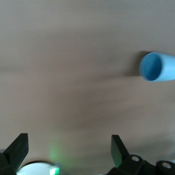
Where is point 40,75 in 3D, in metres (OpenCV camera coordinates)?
(-0.127, -0.032, 0.374)

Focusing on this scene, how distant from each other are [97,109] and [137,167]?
395 mm

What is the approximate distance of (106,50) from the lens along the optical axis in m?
0.38

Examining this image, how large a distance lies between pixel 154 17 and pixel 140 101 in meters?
0.27

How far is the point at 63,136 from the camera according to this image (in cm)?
53.5

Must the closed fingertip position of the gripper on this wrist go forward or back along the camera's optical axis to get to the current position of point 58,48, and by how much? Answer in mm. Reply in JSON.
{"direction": "forward", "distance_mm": 183}

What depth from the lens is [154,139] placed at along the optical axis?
0.69 meters

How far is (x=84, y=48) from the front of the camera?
1.180 feet

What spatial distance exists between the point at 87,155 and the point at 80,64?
459 mm

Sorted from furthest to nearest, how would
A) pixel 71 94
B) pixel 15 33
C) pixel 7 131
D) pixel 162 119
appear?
pixel 162 119 > pixel 7 131 > pixel 71 94 > pixel 15 33

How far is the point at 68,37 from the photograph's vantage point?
0.34 metres

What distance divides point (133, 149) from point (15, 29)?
0.70 meters

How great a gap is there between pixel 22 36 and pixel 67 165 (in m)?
0.60

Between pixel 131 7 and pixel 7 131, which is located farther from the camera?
pixel 7 131

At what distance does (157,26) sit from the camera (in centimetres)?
37.3

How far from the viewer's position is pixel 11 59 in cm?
33.3

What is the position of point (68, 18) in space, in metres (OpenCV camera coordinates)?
(-0.043, -0.153, 0.313)

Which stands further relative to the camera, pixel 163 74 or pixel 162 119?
pixel 162 119

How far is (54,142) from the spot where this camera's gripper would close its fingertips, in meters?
0.42

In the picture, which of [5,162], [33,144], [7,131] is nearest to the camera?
[5,162]

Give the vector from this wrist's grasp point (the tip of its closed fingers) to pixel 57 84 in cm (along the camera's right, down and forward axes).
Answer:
(-6.5, -7.3, 23.9)

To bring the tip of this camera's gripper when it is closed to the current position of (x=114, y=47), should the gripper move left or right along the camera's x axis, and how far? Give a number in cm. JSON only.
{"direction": "right", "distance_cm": 9.2}

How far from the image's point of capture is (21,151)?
0.13 meters

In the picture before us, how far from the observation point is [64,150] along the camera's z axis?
58.6cm

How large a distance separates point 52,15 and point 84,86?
20.6cm

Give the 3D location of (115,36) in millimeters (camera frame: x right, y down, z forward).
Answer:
(70, -129, 361)

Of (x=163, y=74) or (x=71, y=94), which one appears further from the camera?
(x=71, y=94)
